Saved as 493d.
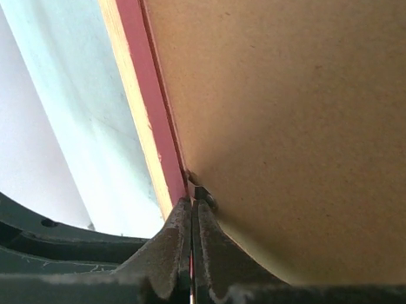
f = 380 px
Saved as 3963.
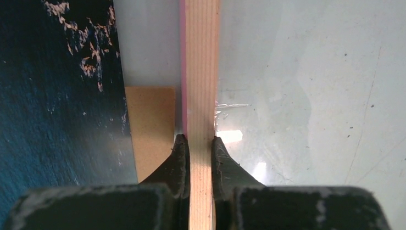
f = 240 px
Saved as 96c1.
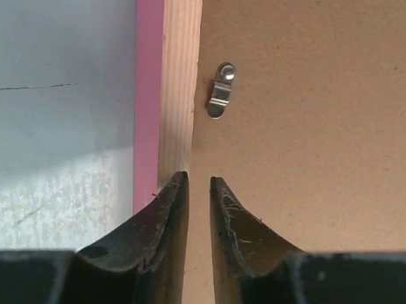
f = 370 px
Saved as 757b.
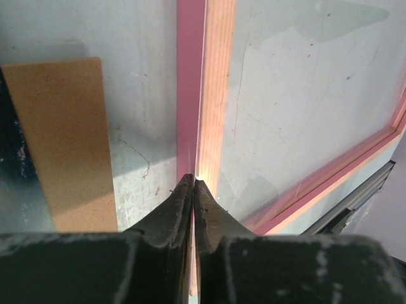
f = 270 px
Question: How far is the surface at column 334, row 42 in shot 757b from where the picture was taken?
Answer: 21.7 cm.

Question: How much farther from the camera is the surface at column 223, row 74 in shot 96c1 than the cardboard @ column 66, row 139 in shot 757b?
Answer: 5.4 cm.

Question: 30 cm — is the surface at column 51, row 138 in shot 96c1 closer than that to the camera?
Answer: Yep.

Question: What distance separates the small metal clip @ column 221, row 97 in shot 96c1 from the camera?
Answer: 16.4 cm.

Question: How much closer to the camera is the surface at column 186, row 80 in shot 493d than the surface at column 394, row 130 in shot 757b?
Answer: 33.0 cm.

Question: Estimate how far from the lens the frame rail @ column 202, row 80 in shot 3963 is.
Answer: 12.6 cm.

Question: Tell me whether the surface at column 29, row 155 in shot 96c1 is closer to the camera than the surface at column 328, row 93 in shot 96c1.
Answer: Yep.

